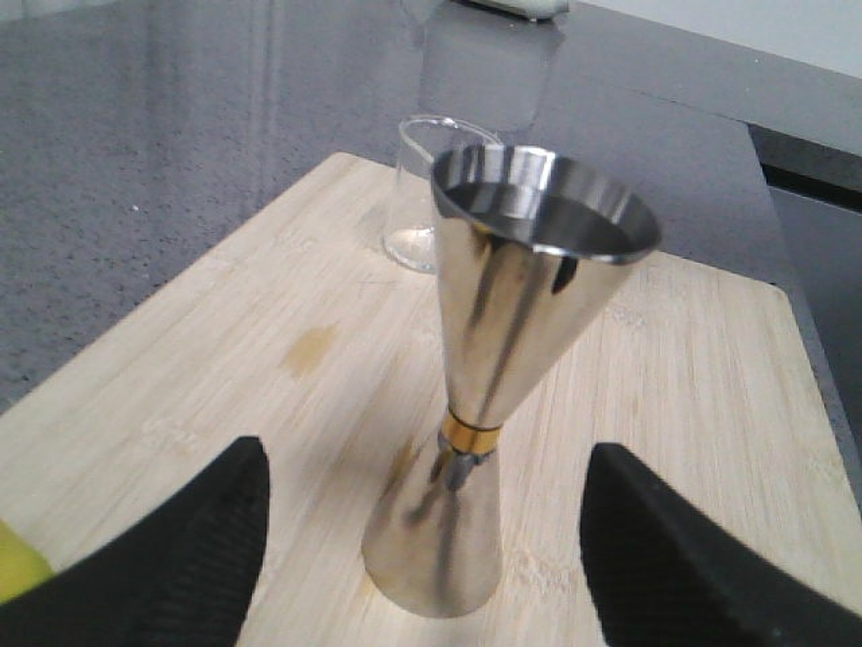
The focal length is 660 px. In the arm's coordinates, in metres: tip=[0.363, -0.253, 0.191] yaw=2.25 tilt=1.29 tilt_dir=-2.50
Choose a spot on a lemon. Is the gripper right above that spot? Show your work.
Lemon: at (24, 569)
Where the gripper would land: below the image
Gap right in the image ~ -0.079 m
Gap up in the image ~ 0.004 m
Image right, in the arm's axes = (cos(yaw), sin(yaw)) = (cos(2.25), sin(2.25)) = (-0.628, 0.778)
Image up, in the arm's axes = (-sin(yaw), cos(yaw)) = (-0.778, -0.628)
Move = gap right * image right + gap up * image up = -0.079 * (-0.628, 0.778) + 0.004 * (-0.778, -0.628) = (0.046, -0.064) m
Target = tip + move = (0.363, -0.253) + (0.046, -0.064) = (0.409, -0.317) m
Length of the move = sqrt(0.046**2 + (-0.064)**2) = 0.079 m
Lined up (within 0.02 m)? 0.079 >= 0.02, so no
